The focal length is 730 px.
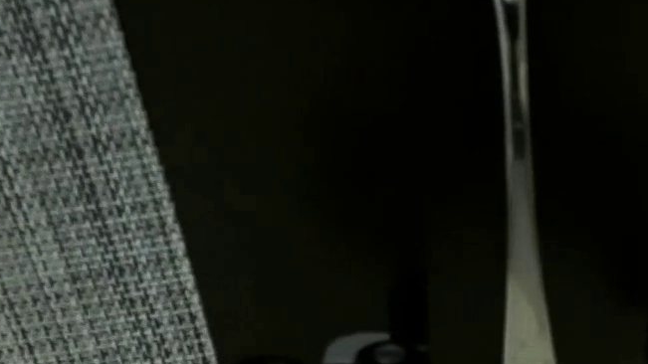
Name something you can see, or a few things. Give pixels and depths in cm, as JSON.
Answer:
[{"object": "folk", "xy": [525, 294], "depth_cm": 16.9}]

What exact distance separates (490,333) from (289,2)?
9.1 cm

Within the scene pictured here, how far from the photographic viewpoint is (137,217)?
17.4 cm

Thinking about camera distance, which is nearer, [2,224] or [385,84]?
[385,84]

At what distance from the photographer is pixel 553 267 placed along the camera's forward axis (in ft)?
0.55

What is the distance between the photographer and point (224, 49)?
0.16 m

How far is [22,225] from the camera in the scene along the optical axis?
178 millimetres

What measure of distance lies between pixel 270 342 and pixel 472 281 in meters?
0.05

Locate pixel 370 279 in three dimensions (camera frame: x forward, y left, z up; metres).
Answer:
(0.174, -0.011, -0.024)

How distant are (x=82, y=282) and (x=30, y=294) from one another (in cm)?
1.3

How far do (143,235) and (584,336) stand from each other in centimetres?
10.9

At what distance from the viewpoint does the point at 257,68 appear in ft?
0.53

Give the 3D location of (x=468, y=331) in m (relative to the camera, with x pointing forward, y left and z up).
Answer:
(0.176, -0.036, -0.037)

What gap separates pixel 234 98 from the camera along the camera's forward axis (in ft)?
0.54

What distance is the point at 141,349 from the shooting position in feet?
0.61

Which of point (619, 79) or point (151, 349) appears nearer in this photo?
point (619, 79)

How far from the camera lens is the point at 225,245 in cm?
17.5
